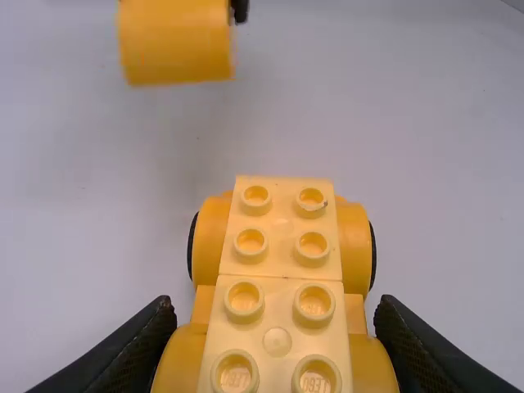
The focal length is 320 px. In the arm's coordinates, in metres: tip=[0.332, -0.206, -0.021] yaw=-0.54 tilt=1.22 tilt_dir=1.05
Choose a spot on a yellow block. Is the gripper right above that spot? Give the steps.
Yellow block: at (175, 41)
Where the gripper would land: (270, 315)
Gap right in the image ≈ -0.025 m
Gap up in the image ≈ 0.059 m
Image right, in the arm's axes = (cos(yaw), sin(yaw)) = (cos(-0.54), sin(-0.54)) = (0.858, -0.514)
Image up, in the arm's axes = (-sin(yaw), cos(yaw)) = (0.514, 0.858)
Move = gap right * image right + gap up * image up = -0.025 * (0.858, -0.514) + 0.059 * (0.514, 0.858) = (0.009, 0.063) m
Goal = tip + move = (0.332, -0.206) + (0.009, 0.063) = (0.341, -0.143) m
Distance to move = sqrt(0.009^2 + 0.063^2) = 0.064 m
Lined up (within 0.02 m)? 0.064 >= 0.02, so no
